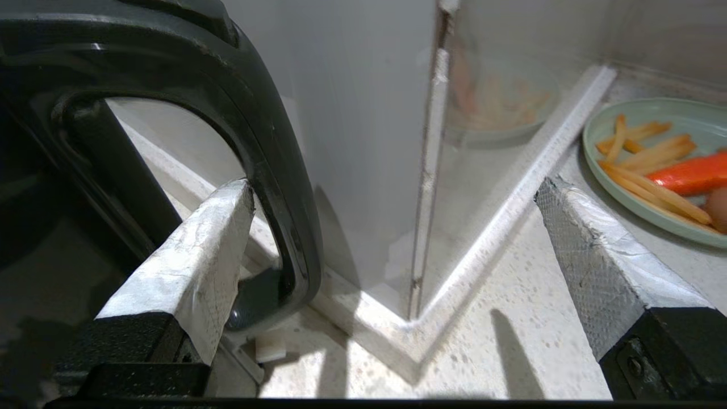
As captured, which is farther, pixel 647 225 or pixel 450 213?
pixel 647 225

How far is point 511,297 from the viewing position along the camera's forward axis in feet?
0.905

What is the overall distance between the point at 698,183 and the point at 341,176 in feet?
1.095

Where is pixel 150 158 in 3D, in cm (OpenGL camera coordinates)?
(-18.6, 4.6, -32.0)

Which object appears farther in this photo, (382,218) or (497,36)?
(382,218)

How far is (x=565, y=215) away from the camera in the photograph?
107 millimetres

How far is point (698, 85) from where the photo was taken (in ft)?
1.245

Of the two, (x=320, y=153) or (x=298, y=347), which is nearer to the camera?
(x=320, y=153)

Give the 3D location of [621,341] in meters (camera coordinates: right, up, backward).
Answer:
(0.058, -0.029, -0.083)

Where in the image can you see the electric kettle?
(33,188)

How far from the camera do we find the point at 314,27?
0.112 meters

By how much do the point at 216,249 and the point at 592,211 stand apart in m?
0.101

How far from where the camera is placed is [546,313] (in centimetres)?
26.6

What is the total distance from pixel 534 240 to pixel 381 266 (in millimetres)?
179

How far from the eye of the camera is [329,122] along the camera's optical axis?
0.452ft

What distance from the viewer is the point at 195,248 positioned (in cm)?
9.0

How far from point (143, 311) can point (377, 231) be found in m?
0.108

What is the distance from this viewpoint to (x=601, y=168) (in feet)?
1.110
